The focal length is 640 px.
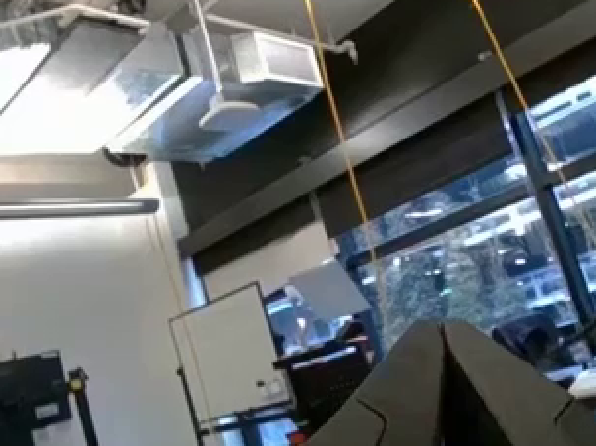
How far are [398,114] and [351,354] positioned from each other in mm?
1825

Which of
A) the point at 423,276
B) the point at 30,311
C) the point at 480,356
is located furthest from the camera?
the point at 30,311

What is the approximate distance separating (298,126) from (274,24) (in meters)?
0.75

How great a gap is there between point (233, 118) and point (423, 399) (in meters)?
4.14

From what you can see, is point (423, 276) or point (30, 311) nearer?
point (423, 276)

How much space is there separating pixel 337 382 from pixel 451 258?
4.873 ft

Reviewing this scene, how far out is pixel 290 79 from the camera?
378.2 centimetres

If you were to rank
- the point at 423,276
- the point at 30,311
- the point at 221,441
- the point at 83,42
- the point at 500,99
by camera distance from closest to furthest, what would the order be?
1. the point at 83,42
2. the point at 500,99
3. the point at 423,276
4. the point at 30,311
5. the point at 221,441

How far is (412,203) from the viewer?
3.86 m

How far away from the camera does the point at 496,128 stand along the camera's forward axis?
3485 mm

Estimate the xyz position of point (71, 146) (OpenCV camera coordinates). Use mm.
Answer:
(-1440, -491, 4268)

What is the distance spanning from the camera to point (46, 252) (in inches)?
177.50

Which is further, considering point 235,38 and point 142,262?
point 142,262

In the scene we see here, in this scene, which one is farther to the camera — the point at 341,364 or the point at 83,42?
the point at 83,42

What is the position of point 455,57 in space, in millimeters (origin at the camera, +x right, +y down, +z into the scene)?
(893, -934, 3547)

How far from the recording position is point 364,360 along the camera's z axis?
2.40 m

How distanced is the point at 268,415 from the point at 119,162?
2189 millimetres

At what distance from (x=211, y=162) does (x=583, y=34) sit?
9.088 ft

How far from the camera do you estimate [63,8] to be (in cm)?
293.1

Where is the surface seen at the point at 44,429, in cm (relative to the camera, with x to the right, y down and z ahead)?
(-107.2, 88.1, 280.6)

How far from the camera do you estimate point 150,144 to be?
438.0cm

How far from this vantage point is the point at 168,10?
3.47 metres

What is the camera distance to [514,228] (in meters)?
3.47
